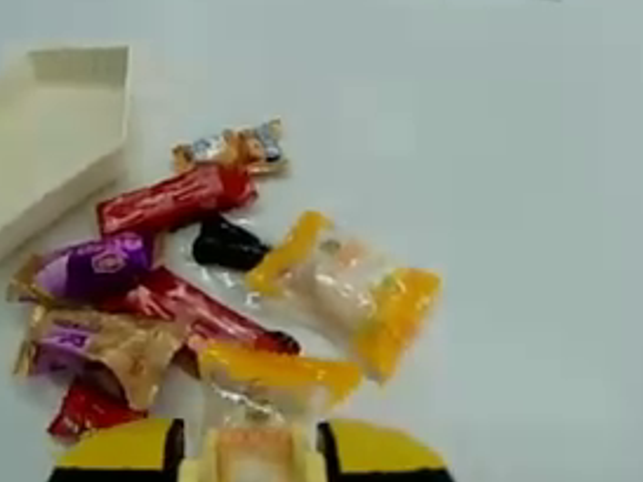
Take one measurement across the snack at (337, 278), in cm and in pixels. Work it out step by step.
Physical size: about 7.0 cm
Opposite edges: (285, 240), (415, 334)
Size in pixels = sqrt((415 - 285)^2 + (334 - 240)^2) = 160 px
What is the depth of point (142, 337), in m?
0.196
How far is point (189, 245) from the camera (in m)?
0.251
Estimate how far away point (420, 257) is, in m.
0.220
